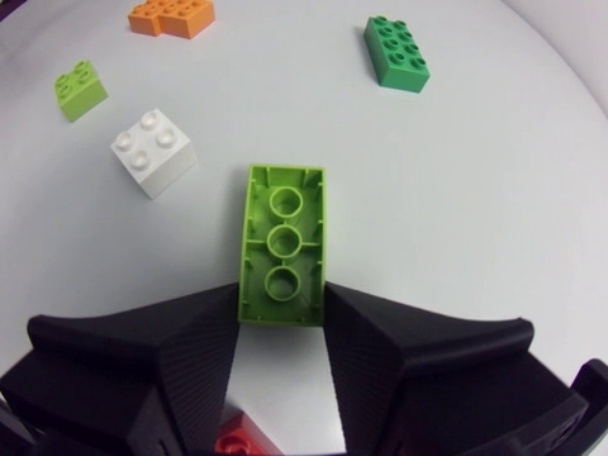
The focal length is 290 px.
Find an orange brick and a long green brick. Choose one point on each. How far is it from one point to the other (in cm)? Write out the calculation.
Orange brick: at (188, 14), depth ≈ 16.3 cm
Long green brick: at (284, 215), depth ≈ 10.9 cm
Difference across the image ≈ 16.0 cm
Depth difference = 16.3 - 10.9 = 5.4 cm
Straight-line distance = √(difference across the image² + depth difference²) = √(16.0² + 5.4²) = 16.9 cm
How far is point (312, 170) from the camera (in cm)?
11.7
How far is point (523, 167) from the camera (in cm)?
16.2
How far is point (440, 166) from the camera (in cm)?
15.3
